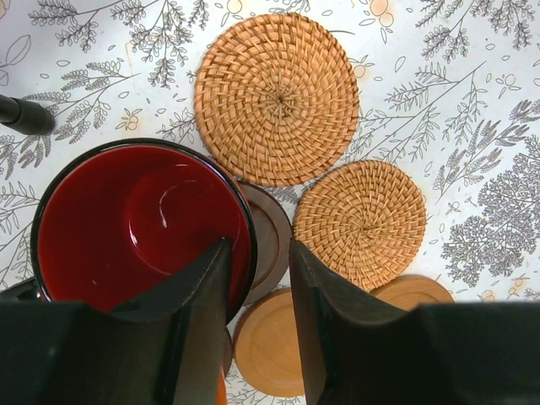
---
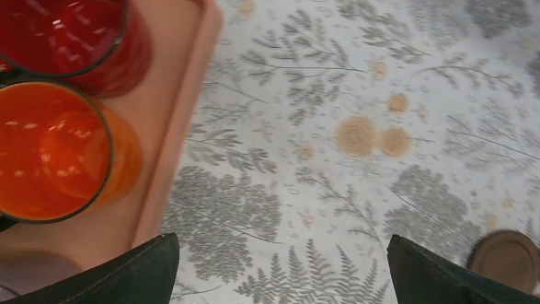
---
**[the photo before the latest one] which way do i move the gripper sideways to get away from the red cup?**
right

